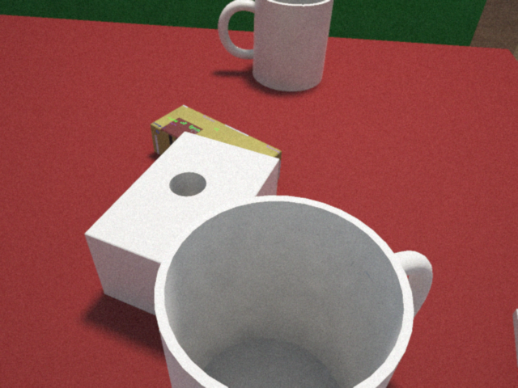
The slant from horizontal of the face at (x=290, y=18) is 90 deg.
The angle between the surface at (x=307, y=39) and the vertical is 0 deg.
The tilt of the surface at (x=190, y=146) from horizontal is 0 deg.
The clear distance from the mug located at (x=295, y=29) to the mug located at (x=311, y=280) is 11 inches.
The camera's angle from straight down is 47 deg.
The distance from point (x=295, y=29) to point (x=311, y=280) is 11 inches.
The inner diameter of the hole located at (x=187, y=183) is 1 inch.
